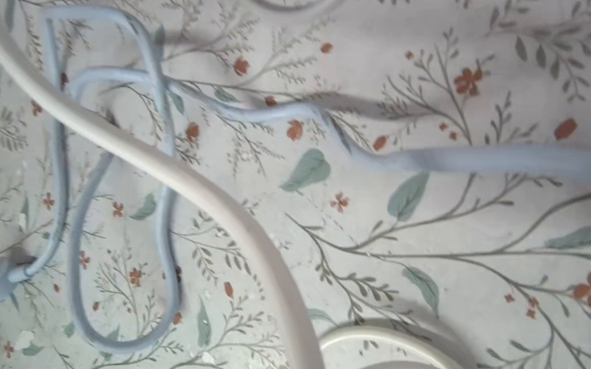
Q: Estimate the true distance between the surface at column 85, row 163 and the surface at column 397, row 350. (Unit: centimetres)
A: 27 cm.
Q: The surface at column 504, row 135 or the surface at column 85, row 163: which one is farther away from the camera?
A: The surface at column 85, row 163.
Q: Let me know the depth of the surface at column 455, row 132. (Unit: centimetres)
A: 18 cm.
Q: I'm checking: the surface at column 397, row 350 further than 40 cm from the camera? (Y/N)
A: N.
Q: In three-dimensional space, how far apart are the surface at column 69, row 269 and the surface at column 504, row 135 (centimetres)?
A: 29 cm.
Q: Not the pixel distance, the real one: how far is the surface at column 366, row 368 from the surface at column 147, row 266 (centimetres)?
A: 17 cm.
